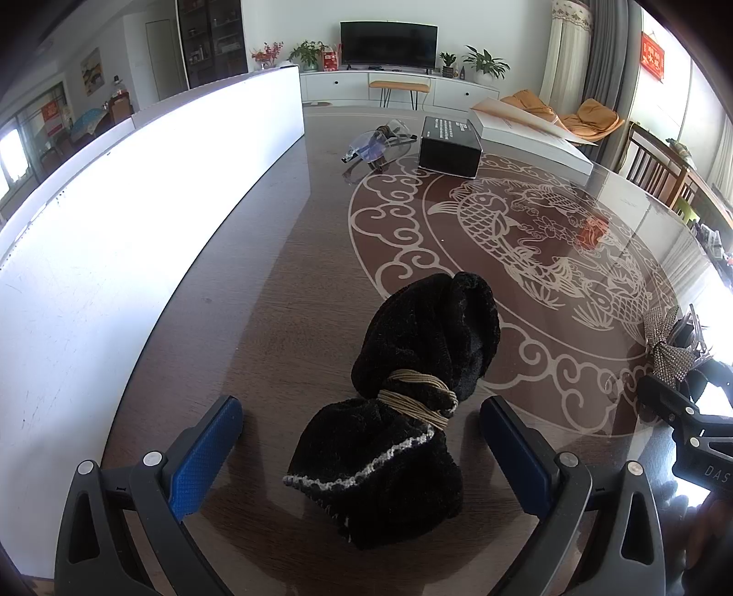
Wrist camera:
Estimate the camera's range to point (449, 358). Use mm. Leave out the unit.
93
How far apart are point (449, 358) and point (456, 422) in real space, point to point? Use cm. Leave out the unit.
3.9
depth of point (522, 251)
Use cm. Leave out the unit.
17.7
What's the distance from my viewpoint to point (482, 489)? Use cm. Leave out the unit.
9.4
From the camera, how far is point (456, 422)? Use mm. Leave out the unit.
112
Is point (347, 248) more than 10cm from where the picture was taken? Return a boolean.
true
